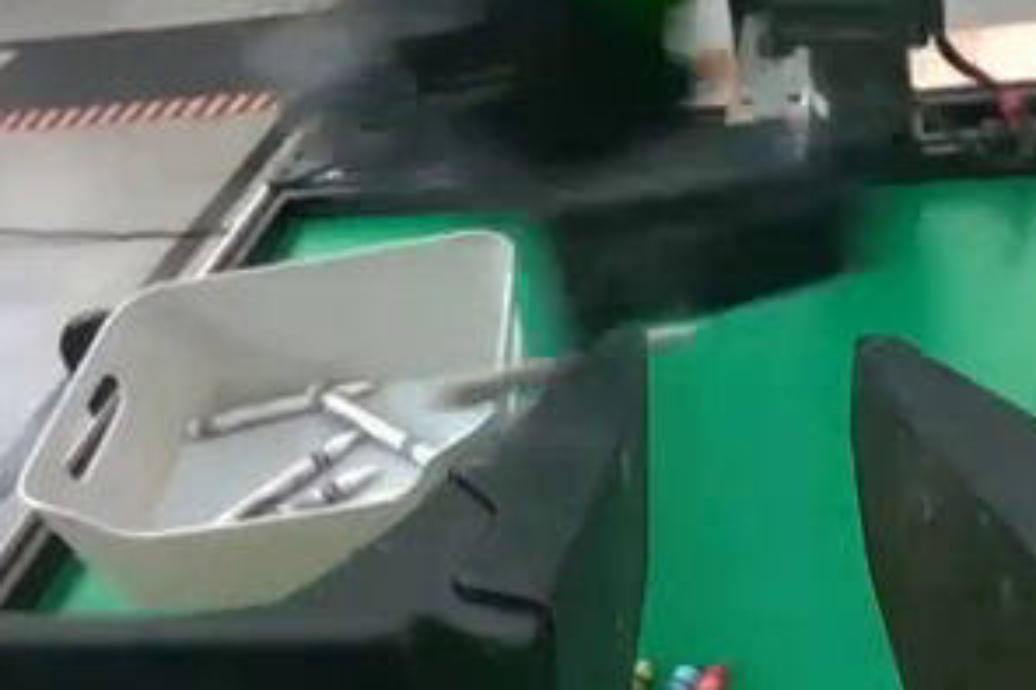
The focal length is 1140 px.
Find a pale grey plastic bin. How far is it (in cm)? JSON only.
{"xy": [397, 313], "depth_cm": 54.6}
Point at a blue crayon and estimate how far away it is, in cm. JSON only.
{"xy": [684, 677], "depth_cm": 40.1}
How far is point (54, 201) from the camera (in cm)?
259.4
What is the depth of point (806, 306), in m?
0.569
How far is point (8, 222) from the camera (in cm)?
253.8
